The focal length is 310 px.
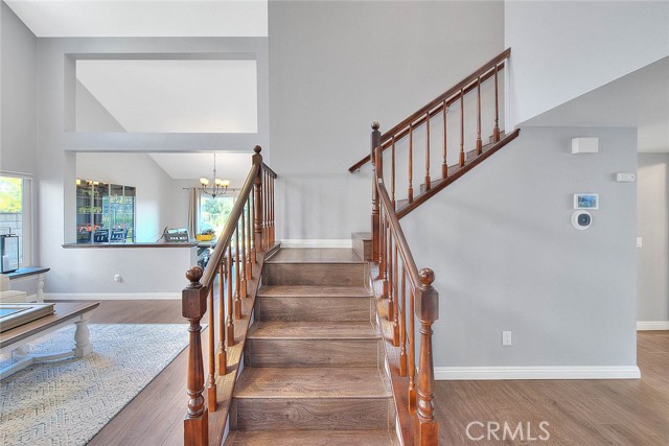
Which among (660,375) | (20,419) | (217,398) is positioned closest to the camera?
(217,398)

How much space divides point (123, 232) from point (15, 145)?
3198 mm

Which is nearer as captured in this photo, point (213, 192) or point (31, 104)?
point (31, 104)

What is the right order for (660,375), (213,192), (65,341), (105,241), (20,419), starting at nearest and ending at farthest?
(20,419) → (660,375) → (65,341) → (105,241) → (213,192)

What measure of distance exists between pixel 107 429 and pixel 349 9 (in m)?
4.66

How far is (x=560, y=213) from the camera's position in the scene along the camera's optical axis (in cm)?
284

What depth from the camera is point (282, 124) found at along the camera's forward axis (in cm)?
391

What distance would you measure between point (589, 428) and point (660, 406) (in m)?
0.79

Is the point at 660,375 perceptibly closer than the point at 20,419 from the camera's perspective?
No

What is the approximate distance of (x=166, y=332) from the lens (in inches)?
144

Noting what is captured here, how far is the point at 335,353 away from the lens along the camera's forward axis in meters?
2.12

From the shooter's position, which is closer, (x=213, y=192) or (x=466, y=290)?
(x=466, y=290)

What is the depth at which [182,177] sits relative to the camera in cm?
951

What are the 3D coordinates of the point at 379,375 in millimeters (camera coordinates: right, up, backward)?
(291, -977, -2006)

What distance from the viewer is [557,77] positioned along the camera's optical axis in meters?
2.23

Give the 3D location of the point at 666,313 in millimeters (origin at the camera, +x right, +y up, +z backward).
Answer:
(4250, -1165, -4012)

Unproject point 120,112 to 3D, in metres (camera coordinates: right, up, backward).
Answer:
(-4.46, 2.31, -6.54)

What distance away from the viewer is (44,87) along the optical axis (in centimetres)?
480

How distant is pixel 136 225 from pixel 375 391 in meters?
8.12

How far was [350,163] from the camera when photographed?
12.9 ft

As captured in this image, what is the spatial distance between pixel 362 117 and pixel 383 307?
8.37 ft

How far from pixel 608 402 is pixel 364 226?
8.88 feet

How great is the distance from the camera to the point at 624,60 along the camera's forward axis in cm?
175
